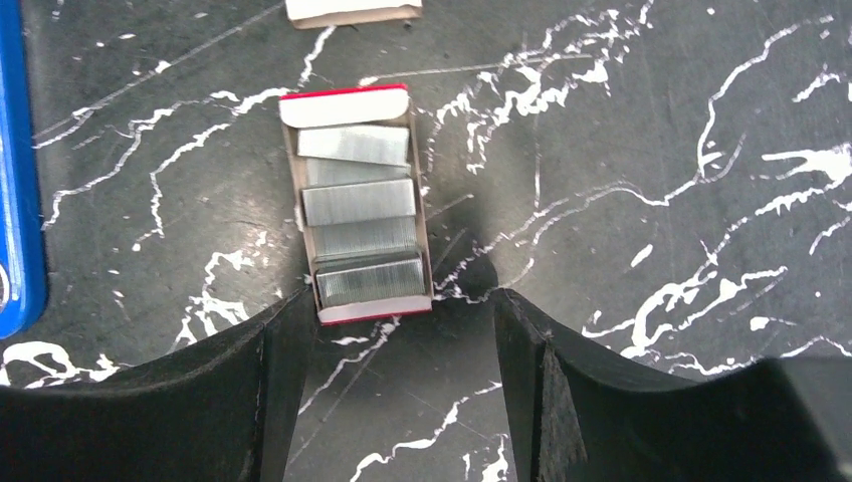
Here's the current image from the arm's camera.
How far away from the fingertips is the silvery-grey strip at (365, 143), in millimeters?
53
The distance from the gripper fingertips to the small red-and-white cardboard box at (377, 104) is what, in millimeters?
63
